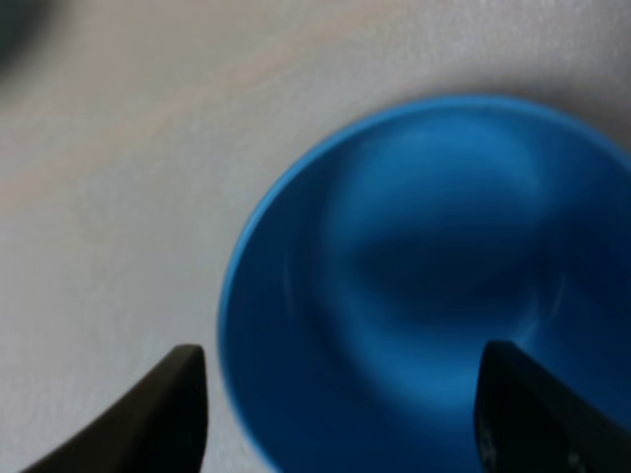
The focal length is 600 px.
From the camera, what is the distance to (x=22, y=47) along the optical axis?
0.17 m

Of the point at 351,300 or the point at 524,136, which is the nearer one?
the point at 524,136

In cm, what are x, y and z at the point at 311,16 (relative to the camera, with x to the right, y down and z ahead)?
(-0.3, -6.5, 17.5)

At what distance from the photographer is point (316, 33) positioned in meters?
0.18

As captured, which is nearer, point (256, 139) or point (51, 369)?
point (256, 139)

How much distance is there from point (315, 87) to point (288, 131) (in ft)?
0.05

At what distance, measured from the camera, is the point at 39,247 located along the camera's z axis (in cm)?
19.6

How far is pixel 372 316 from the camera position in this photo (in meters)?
0.20

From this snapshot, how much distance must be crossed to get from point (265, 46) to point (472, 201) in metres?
0.08

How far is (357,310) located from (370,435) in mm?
39

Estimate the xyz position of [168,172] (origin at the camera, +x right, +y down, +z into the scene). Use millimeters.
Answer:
(-48, -21, 189)

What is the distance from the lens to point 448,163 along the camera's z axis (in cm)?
18.7

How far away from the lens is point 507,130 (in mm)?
174

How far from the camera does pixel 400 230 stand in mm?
193

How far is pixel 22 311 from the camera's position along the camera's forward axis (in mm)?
202

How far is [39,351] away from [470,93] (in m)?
0.17

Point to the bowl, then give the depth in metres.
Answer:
[425,276], 0.196 metres
